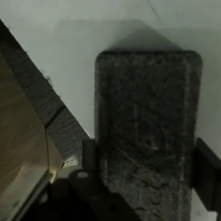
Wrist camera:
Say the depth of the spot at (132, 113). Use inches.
Approximately 6.0 in.
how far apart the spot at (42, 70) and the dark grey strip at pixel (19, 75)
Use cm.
Approximately 84.6 cm.
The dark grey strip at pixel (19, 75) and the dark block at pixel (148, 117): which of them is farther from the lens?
The dark grey strip.
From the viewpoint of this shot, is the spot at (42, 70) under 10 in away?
Yes.
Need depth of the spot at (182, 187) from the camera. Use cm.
Approximately 15.1 cm.
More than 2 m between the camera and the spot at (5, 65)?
No.
